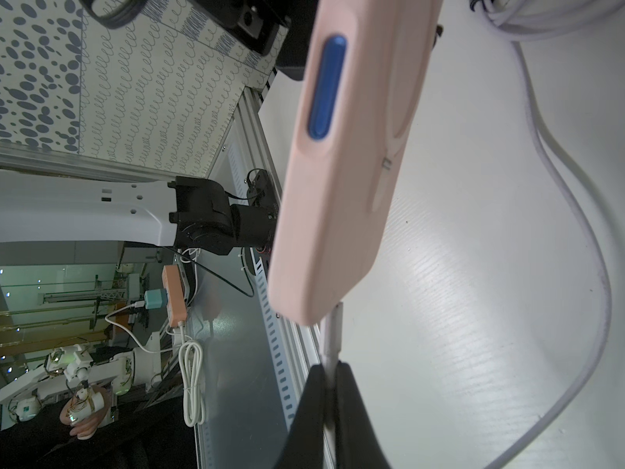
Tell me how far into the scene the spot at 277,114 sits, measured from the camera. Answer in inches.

18.2 in or so.

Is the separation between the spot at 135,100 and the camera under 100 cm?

yes

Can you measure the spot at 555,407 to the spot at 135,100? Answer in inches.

approx 28.4 in

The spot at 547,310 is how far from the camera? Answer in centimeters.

The depth is 16.6 cm.

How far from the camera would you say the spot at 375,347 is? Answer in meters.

It's roughly 0.273 m from the lens.

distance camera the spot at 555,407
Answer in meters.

Looks like 0.160 m.

